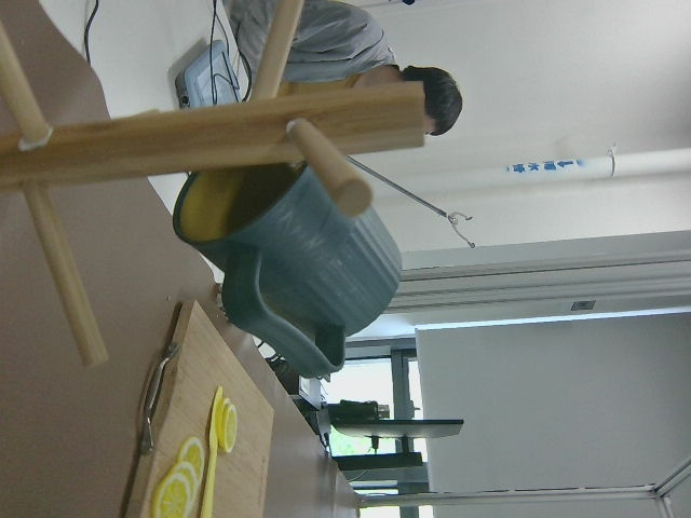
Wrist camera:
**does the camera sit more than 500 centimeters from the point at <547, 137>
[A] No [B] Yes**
A

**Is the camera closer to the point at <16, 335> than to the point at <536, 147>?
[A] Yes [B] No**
A

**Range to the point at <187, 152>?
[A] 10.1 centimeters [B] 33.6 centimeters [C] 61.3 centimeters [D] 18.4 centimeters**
D

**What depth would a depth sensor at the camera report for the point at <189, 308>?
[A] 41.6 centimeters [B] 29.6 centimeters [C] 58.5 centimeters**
C

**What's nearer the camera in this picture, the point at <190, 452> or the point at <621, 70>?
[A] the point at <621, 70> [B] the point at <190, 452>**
B

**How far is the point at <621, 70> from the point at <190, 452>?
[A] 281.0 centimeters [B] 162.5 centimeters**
A

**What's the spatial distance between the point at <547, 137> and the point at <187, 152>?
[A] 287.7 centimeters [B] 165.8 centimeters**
A

